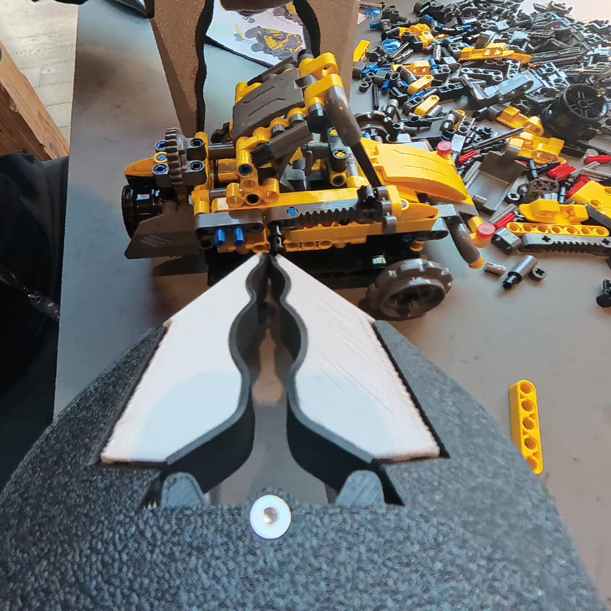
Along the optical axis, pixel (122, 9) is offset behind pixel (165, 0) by 19.1 cm.
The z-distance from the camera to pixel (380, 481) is 6.4 cm.
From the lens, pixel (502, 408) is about 17.7 cm away.
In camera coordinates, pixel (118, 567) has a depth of 4.5 cm.
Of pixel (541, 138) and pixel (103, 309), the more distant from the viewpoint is pixel (541, 138).
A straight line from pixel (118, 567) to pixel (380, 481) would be 4.2 cm long.
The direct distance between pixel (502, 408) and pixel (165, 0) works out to 24.7 cm.
